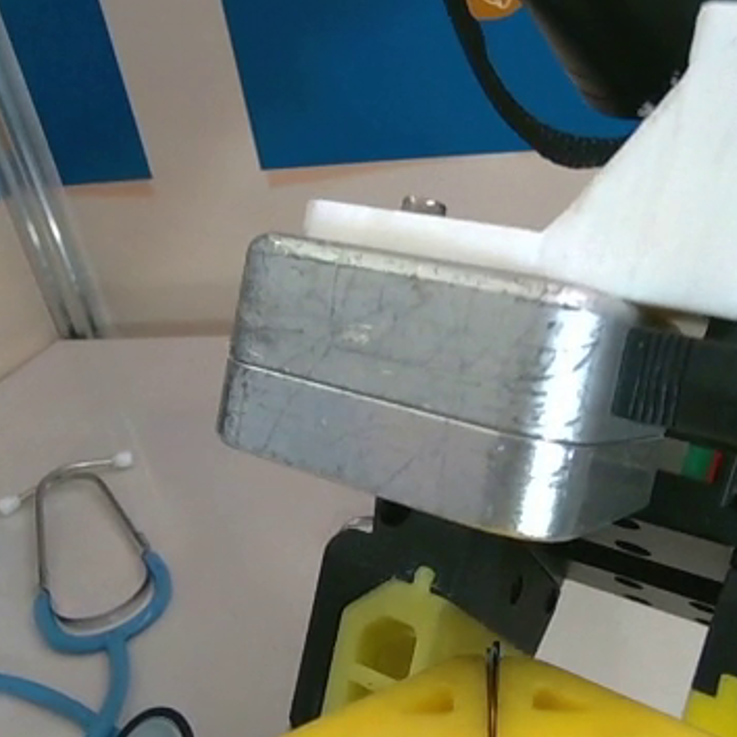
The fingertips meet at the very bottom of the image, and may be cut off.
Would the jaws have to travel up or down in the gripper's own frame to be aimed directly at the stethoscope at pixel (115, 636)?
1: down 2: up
1
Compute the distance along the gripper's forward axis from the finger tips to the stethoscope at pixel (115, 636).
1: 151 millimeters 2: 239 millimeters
2
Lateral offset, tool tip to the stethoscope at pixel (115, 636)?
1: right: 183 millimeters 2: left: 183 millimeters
2
